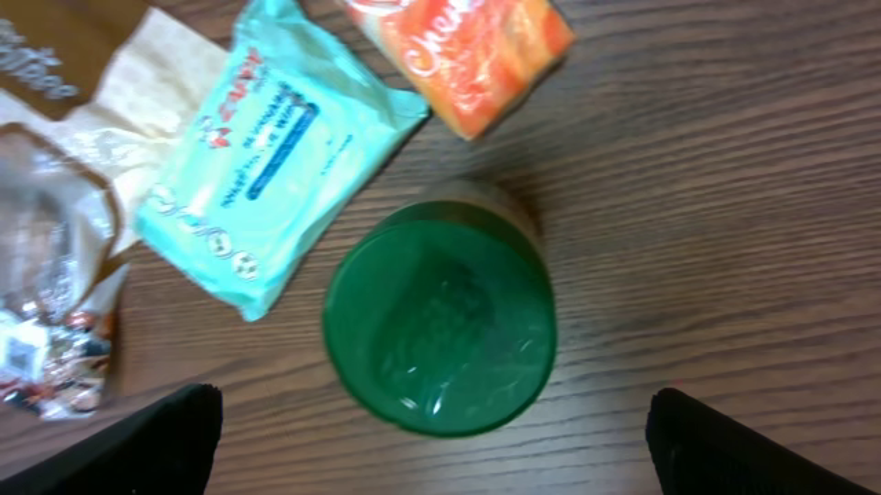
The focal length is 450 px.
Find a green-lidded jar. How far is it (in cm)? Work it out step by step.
Pixel: (442, 318)
Opposite edges: (326, 345), (549, 284)
Size in pixels = √((549 − 326)² + (345 − 284)²) = 231 px
Physical size ≈ 6.5 cm
Depth = focal length × physical size / size in pixels = 450 × 6.5 / 231 = 12.7 cm
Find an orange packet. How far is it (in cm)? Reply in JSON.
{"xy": [472, 48], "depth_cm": 15.6}
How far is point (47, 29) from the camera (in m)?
0.191
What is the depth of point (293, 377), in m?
0.236
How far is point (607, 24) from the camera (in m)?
0.170
